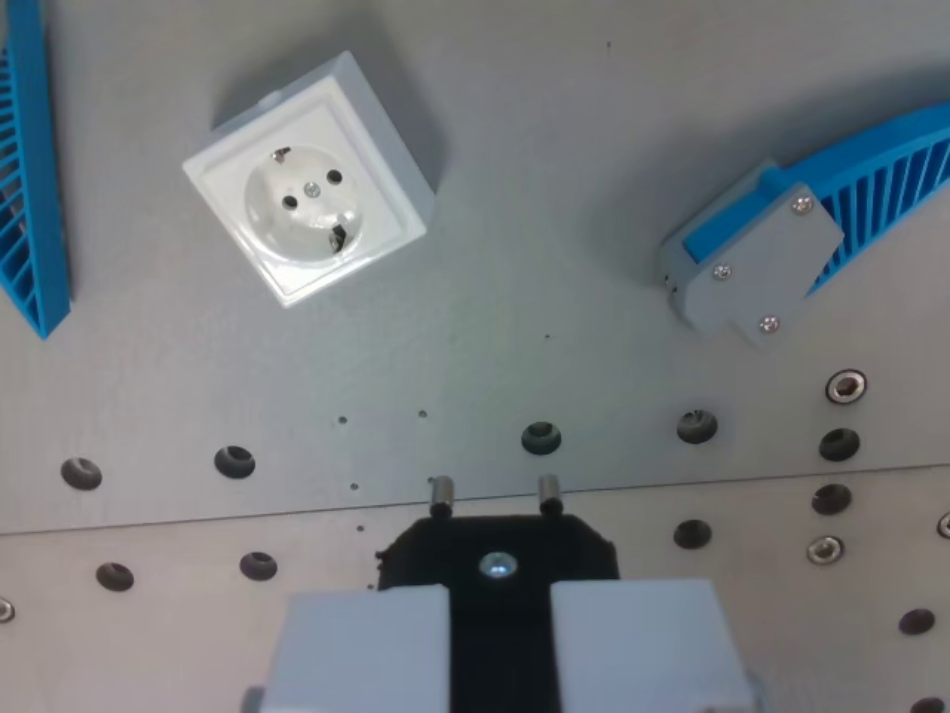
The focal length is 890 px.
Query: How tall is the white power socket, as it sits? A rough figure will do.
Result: 52 mm
